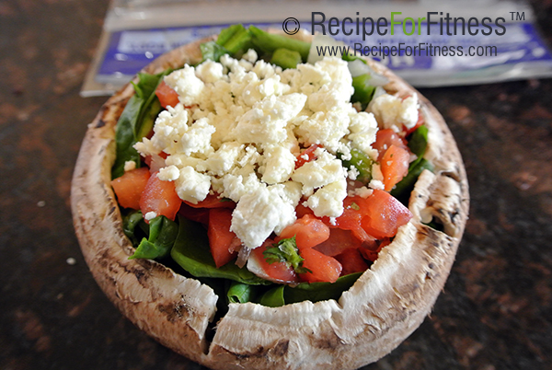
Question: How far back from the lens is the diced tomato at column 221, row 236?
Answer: The estimated depth of the diced tomato at column 221, row 236 from the camera is 12 centimetres.

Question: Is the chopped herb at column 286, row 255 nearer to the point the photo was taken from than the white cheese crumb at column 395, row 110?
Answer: Yes

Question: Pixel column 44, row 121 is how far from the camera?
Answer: The scene depth at pixel column 44, row 121 is 21 centimetres.

